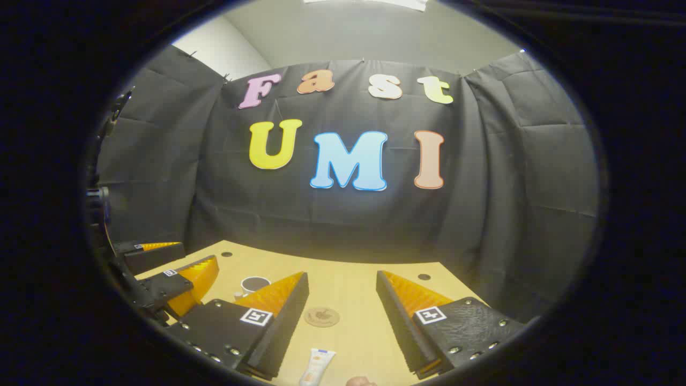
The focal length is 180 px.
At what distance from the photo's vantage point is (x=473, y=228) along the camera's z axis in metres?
0.699

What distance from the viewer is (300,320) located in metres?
0.310

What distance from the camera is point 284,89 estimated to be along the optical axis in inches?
34.46

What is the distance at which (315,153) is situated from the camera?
2.768ft

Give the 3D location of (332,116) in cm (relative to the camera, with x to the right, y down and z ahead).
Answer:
(-6.0, -50.5, 83.7)

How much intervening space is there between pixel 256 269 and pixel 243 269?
5.8 centimetres

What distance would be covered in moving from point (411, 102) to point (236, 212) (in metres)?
1.250

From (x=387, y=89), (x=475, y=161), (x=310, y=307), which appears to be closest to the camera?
(x=310, y=307)

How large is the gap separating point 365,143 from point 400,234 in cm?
52.4

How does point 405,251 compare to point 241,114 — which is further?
point 241,114

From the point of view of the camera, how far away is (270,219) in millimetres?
867

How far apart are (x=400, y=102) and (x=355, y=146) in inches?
16.34

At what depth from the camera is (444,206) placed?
0.747 meters

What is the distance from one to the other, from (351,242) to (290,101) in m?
0.988

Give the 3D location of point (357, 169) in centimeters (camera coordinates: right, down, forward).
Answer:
(6.7, -15.6, 81.2)

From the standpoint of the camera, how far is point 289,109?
2.848 feet

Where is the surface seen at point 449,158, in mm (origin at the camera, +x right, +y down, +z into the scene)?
(544, -230, 746)

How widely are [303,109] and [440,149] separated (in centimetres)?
79.5

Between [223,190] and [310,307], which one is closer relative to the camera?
[310,307]

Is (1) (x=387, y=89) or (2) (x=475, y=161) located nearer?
(2) (x=475, y=161)

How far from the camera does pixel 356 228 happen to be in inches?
31.76

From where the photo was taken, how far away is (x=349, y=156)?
2.675 feet

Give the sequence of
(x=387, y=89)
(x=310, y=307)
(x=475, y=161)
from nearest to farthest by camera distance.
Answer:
(x=310, y=307), (x=475, y=161), (x=387, y=89)
